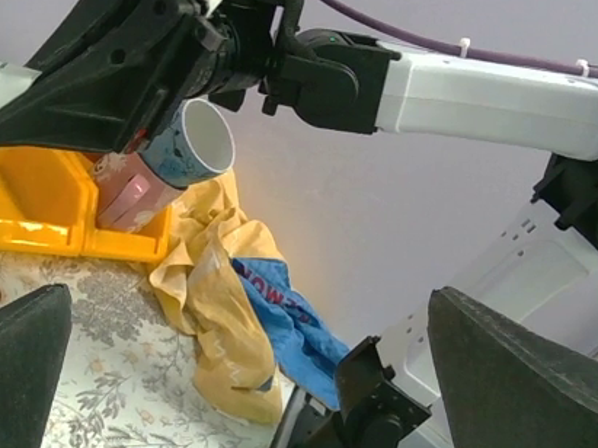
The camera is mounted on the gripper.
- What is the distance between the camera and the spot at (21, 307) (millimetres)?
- 121 millimetres
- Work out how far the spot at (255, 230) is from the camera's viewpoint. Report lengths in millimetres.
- 815 millimetres
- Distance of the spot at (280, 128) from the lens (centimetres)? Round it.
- 87 centimetres
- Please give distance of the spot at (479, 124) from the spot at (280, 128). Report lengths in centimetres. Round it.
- 46 centimetres
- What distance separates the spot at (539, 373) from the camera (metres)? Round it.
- 0.10 metres
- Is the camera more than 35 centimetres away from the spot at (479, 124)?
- yes
